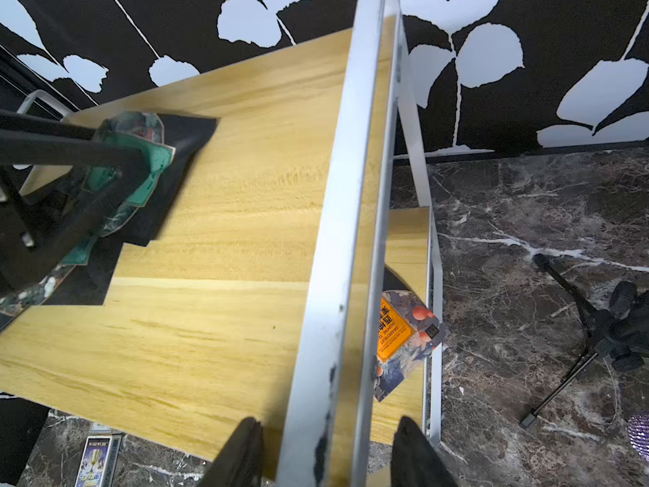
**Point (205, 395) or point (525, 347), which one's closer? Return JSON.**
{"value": "point (205, 395)"}

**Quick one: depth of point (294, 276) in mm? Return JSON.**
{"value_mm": 116}

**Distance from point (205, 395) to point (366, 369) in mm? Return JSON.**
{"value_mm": 61}

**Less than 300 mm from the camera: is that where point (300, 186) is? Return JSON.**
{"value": true}

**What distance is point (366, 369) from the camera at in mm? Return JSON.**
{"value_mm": 93}

